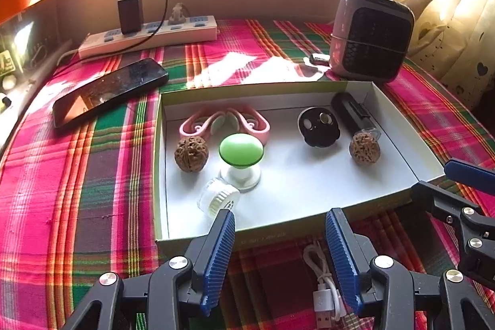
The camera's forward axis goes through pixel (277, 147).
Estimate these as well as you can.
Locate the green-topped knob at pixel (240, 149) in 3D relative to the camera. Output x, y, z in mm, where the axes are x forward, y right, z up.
(178, -29, 2)
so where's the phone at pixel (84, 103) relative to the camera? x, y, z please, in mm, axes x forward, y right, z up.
(220, -230, 58)
